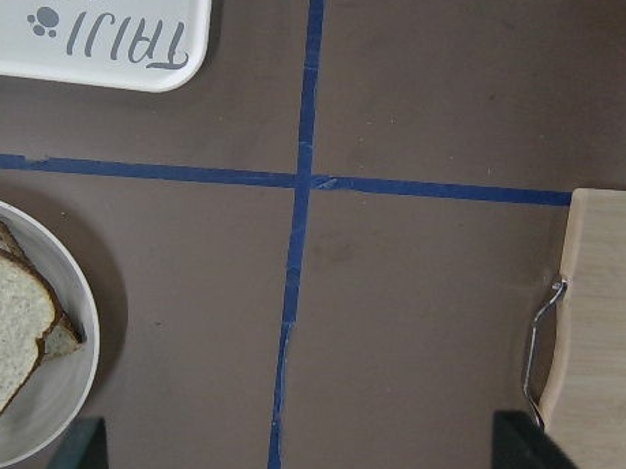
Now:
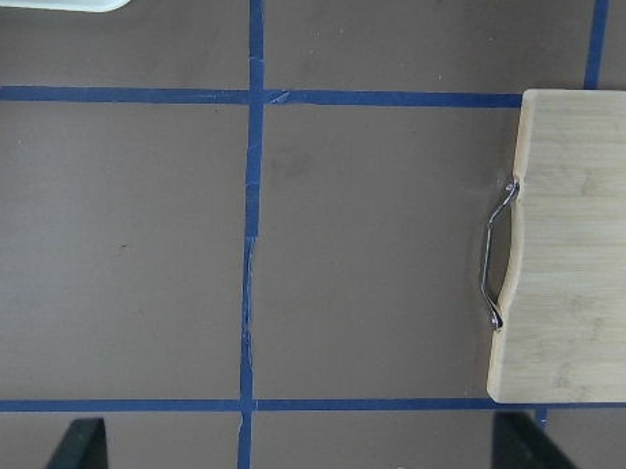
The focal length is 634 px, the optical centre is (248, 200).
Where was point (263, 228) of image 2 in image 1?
[302, 314]
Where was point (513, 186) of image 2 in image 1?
[561, 285]
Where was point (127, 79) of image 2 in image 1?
[175, 158]
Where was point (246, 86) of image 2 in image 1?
[293, 170]
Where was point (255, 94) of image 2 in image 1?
[302, 179]
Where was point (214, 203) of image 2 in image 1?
[254, 286]
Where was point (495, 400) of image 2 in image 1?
out of view
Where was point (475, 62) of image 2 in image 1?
[525, 158]
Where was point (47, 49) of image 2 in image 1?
[97, 124]
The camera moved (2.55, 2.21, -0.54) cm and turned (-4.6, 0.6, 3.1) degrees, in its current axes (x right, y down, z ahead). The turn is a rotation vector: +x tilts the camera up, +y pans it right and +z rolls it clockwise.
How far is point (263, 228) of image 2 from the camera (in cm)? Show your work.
In image 1: (302, 314)
Lens distortion: small
Corrected for the turn = (302, 314) rotated by (4.6, -0.6, -3.1) degrees = (299, 259)
Shift in x = 299 - 263 = 36 px
Pixels from centre = 299 - 248 = 51 px
Depth = (focal length * move right - pixels from centre * move ahead) / shift = (634 * 2.55 - 51 * (-0.54)) / 36 = (1616.7 - (-27.54)) / 36 = 1644.24 / 36 = 45.7 cm
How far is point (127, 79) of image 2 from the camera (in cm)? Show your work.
In image 1: (175, 158)
Lens distortion: small
Corrected for the turn = (175, 158) rotated by (4.6, -0.6, -3.1) degrees = (164, 111)
Shift in x = 164 - 127 = 37 px
Pixels from centre = 164 - 248 = -84 px
Depth = (focal length * move right - pixels from centre * move ahead) / shift = (634 * 2.55 - (-84) * (-0.54)) / 37 = (1616.7 - 45.36) / 37 = 1571.34 / 37 = 42.5 cm
